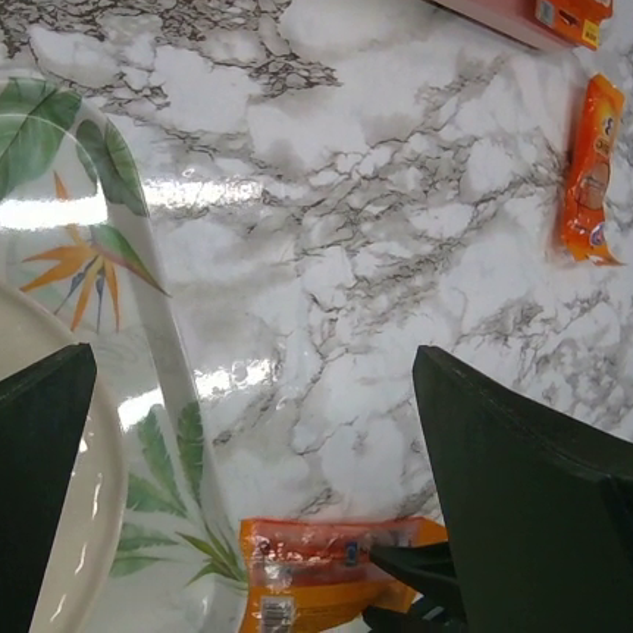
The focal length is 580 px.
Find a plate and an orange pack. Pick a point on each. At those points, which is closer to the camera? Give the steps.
Plate: at (3, 178), depth: about 23.9 cm
Orange pack: at (588, 178), depth: about 53.4 cm
Depths: 23.9 < 53.4
Answer: plate
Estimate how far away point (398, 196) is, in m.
0.399
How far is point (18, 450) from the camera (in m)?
0.107
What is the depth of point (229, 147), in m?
0.312
